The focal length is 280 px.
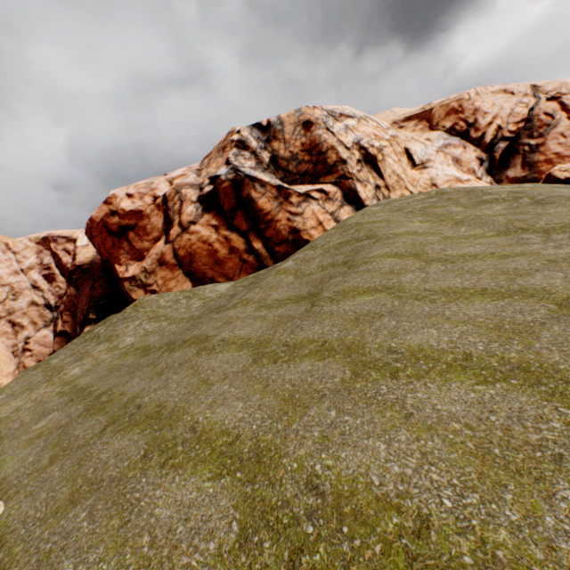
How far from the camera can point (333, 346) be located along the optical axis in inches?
267

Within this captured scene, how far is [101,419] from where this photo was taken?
26.5ft

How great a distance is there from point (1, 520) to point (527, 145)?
52653 millimetres

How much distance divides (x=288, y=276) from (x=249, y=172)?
1276 cm

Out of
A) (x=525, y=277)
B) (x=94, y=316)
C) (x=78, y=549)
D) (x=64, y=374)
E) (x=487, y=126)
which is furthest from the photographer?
(x=487, y=126)

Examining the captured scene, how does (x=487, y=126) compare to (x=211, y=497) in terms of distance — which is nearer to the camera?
(x=211, y=497)

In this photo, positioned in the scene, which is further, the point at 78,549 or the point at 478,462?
the point at 78,549

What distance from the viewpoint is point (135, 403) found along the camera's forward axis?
803 cm

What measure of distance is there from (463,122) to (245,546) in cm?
4558

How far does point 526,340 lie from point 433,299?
2.51 meters

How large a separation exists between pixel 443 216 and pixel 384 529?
16.4 meters

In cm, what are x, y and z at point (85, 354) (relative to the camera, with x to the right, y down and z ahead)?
(-1309, 452, 1866)

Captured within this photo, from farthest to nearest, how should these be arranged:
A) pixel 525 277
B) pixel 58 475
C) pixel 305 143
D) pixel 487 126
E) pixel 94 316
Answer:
pixel 487 126, pixel 94 316, pixel 305 143, pixel 525 277, pixel 58 475

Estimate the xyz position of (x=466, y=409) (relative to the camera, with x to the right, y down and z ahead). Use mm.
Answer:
(2509, 1720, 3945)

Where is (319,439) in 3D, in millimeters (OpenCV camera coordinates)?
(506, 2281, 4207)

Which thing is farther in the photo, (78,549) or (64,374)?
(64,374)

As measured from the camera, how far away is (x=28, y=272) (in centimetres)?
4731

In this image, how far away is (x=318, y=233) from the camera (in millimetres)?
23047

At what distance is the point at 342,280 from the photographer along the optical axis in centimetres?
1096

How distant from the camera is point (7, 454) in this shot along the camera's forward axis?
29.5 ft

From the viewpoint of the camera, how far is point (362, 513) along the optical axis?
3.01m

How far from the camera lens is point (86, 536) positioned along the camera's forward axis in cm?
402

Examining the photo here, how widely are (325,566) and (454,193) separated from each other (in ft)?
72.5
